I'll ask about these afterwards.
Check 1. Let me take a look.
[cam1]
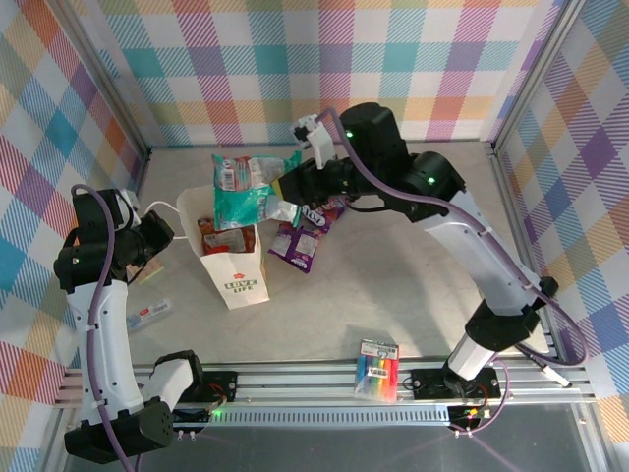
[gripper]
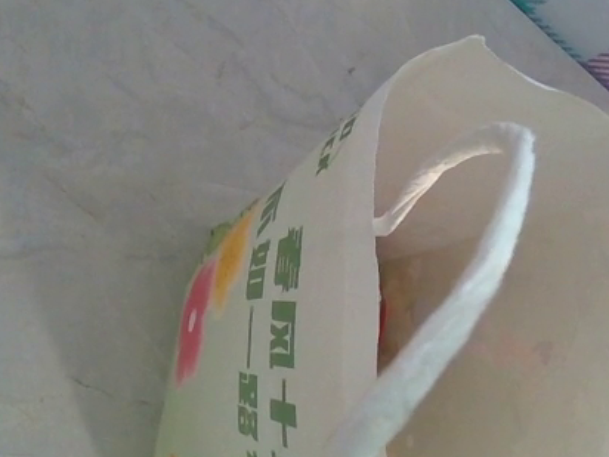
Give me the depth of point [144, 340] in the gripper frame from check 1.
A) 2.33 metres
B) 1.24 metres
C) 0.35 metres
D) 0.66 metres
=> C
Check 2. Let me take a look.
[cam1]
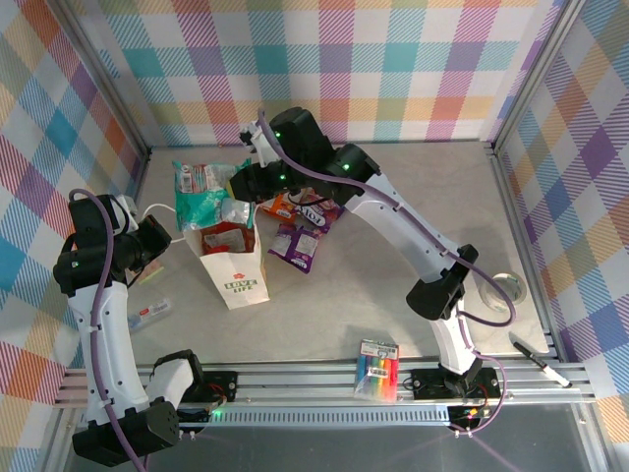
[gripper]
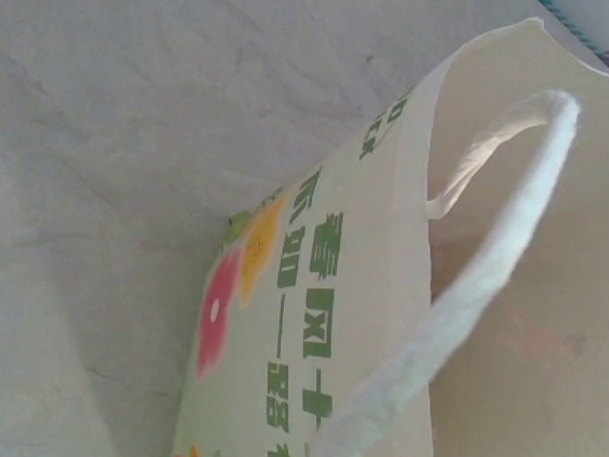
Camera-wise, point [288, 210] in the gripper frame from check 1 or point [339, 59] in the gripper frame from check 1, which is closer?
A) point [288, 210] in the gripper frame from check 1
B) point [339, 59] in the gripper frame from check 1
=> A
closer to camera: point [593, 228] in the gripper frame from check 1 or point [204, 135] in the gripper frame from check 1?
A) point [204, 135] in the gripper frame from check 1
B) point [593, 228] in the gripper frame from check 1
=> B
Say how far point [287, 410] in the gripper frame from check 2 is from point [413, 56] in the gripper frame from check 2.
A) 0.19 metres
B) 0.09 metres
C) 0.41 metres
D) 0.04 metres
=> C
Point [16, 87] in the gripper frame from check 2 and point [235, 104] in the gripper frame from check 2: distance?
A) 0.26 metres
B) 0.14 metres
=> B
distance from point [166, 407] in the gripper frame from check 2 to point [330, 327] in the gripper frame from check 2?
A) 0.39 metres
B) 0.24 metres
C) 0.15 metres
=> B
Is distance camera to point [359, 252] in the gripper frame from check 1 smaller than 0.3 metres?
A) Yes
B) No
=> A
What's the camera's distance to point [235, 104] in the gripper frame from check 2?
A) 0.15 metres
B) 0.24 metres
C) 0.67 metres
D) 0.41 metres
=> D
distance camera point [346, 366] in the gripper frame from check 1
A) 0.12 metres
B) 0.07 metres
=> A
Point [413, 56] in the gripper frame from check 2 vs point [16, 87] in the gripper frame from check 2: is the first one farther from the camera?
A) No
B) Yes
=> B
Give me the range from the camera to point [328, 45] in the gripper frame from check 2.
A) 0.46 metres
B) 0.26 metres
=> A
